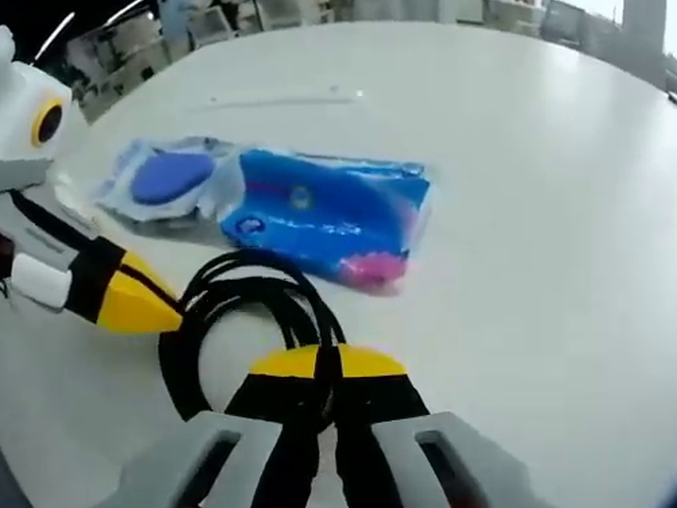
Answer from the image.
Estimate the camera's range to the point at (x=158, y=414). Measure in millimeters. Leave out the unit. 126
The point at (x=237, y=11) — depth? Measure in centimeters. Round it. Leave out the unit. 201
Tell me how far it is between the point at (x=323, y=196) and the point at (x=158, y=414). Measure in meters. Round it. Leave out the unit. 0.18
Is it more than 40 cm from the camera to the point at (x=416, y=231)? Nope.
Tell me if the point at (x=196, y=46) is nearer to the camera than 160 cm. Nope.
